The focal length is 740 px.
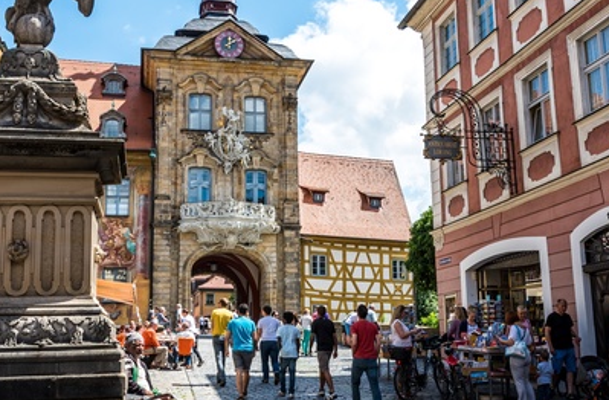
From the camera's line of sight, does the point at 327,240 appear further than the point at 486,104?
Yes

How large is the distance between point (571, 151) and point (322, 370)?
5.94 meters

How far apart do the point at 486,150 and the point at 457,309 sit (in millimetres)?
3586

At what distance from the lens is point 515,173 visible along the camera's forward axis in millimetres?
15273

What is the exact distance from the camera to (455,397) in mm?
12354

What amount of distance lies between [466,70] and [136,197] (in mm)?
18150

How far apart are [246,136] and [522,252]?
63.7ft

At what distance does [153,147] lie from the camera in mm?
32509

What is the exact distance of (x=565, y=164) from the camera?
13.6m

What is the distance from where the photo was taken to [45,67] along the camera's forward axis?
5.72 meters

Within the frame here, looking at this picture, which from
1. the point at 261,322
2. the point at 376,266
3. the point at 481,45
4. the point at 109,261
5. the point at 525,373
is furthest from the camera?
the point at 376,266

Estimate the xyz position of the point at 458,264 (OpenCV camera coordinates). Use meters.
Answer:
(3.66, 1.54, 17.63)

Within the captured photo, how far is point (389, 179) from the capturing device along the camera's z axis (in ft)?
137

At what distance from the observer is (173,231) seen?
1234 inches

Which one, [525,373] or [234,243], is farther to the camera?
[234,243]

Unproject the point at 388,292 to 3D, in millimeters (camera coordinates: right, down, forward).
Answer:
(4191, 4612, 37039)

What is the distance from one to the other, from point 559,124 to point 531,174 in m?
1.26

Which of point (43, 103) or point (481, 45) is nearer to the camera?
point (43, 103)

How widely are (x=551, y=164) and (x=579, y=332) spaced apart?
322cm

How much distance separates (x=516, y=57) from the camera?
50.0 feet

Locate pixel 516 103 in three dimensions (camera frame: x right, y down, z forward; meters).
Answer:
(4.37, -1.99, 15.34)

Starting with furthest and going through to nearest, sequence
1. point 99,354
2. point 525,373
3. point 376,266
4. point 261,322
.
point 376,266
point 261,322
point 525,373
point 99,354

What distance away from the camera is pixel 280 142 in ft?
109
